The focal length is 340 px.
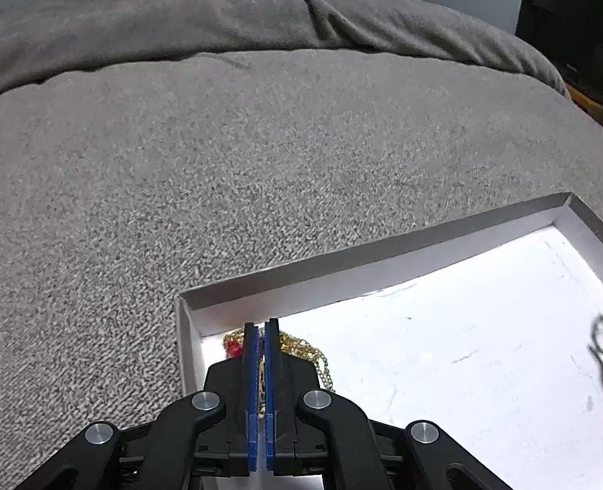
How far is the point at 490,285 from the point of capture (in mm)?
189

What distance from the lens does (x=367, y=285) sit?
17.5cm

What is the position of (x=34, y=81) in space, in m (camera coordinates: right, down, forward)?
(-0.431, -0.277, 0.391)

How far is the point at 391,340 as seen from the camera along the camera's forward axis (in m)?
0.163

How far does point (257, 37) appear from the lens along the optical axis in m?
0.477

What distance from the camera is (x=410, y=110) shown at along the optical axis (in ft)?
1.190

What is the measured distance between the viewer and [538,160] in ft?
1.060

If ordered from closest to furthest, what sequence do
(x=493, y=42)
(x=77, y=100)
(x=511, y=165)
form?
(x=511, y=165)
(x=77, y=100)
(x=493, y=42)

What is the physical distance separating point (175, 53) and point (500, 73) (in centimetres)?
65.2

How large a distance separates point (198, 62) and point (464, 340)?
476 mm

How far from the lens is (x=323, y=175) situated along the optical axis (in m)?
0.253

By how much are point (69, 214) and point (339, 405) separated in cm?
22.0

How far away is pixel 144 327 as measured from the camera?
0.503ft

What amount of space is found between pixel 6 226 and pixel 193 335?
0.614ft

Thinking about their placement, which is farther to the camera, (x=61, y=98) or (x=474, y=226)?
(x=61, y=98)

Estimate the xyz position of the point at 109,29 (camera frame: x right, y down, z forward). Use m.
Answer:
(-0.296, -0.349, 0.406)

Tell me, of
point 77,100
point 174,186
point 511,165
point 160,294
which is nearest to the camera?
point 160,294

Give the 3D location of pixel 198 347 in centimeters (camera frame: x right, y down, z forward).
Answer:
(-4.5, 4.5, 14.2)

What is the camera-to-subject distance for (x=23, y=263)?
0.547ft

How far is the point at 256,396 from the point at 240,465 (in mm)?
23

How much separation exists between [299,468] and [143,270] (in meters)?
0.146

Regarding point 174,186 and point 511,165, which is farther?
point 511,165

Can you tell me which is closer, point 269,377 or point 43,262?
point 269,377
